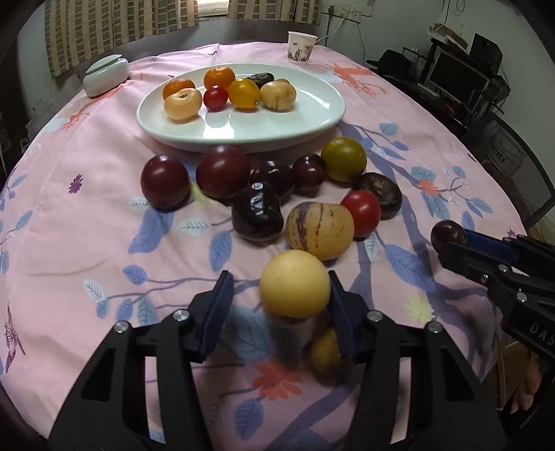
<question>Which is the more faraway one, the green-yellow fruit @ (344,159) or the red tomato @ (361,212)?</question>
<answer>green-yellow fruit</answer>
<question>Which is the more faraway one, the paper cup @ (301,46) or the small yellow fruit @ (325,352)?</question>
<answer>paper cup</answer>
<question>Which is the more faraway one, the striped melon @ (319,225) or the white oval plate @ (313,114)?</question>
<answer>white oval plate</answer>
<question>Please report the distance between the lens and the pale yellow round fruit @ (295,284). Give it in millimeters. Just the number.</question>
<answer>95</answer>
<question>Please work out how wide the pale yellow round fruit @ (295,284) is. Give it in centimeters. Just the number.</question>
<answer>3.5</answer>
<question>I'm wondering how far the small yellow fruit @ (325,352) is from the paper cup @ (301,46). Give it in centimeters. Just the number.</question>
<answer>55.4</answer>
